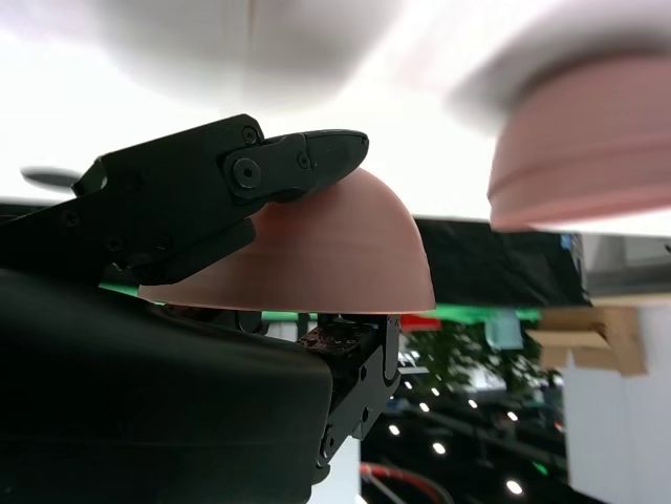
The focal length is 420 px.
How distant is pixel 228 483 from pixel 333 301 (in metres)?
0.062

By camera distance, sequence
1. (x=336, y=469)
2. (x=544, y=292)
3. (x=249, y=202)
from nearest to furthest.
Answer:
(x=249, y=202)
(x=544, y=292)
(x=336, y=469)

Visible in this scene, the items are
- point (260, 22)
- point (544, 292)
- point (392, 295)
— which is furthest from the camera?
point (544, 292)

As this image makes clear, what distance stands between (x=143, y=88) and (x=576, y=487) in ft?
8.910

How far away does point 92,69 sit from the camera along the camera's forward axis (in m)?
0.207

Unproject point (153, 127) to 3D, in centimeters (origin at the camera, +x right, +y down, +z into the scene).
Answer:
(-12.2, -8.4, 27.2)

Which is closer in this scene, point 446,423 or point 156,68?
point 156,68

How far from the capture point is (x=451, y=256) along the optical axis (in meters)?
0.923

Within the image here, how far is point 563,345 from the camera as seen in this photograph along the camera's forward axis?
2108 mm

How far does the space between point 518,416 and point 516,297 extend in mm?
4462

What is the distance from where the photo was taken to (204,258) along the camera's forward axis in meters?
0.091

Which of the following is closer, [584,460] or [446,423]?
[584,460]

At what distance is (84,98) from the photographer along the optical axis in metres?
0.233

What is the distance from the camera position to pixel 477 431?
15.995 feet

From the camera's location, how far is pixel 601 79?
18.5cm

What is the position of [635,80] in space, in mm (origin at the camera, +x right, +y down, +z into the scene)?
(129, -76, 178)

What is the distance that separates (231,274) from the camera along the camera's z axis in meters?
0.123

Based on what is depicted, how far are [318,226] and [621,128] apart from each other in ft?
0.451

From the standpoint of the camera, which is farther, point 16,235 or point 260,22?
point 260,22

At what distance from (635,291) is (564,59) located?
1.795 meters

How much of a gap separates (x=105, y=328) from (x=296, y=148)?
63mm

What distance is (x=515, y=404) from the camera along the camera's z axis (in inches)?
187.85

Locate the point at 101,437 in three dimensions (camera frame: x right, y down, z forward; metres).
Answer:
(-0.035, 0.027, 0.060)
